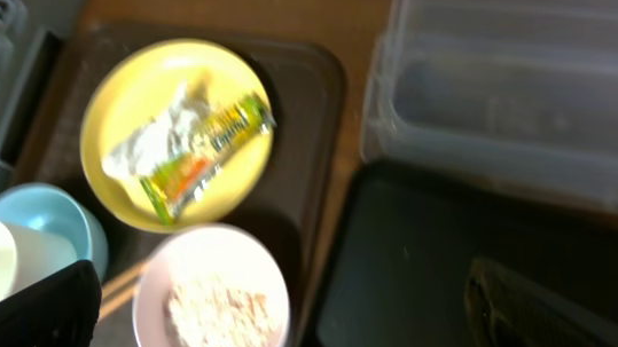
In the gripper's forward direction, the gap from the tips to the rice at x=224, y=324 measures 5.6 in.
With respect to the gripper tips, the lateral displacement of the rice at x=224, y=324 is 1.7 in to the left.
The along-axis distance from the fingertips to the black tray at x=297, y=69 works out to 11.7 in.
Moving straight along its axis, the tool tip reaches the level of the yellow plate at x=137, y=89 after 11.5 in.
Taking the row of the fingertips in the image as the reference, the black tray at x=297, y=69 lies above it.
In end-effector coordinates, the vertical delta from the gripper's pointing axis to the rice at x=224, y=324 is 7.0 in down.
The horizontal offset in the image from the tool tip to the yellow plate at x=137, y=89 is 5.5 in to the left.
